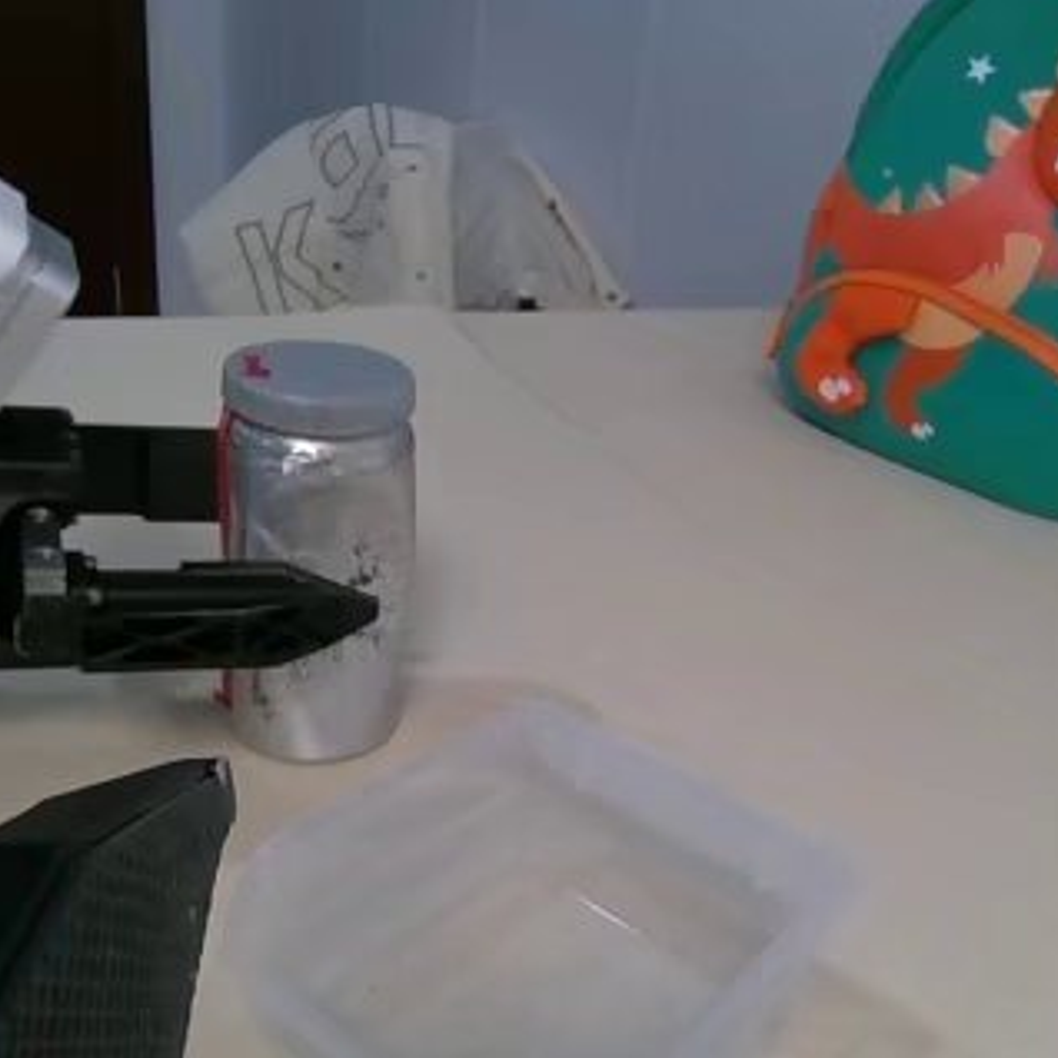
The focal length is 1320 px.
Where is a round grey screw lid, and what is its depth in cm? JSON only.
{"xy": [294, 387], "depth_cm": 32.8}
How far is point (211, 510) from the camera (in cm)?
39.1
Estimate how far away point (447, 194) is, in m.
1.378
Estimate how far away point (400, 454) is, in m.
0.347
